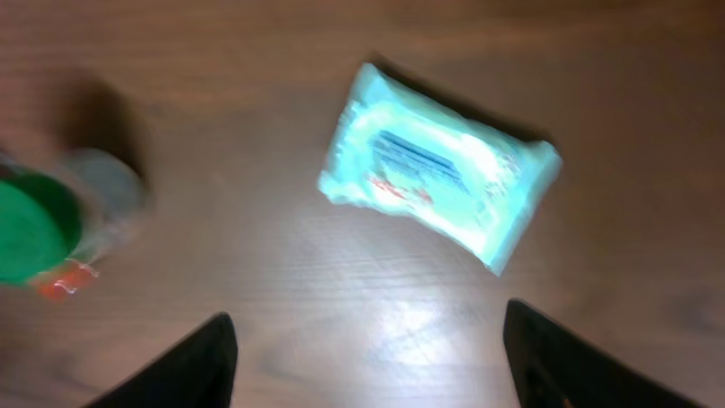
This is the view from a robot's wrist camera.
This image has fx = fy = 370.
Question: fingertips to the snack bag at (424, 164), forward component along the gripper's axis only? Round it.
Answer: Approximately 15 cm.

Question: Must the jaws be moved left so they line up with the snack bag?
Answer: No.

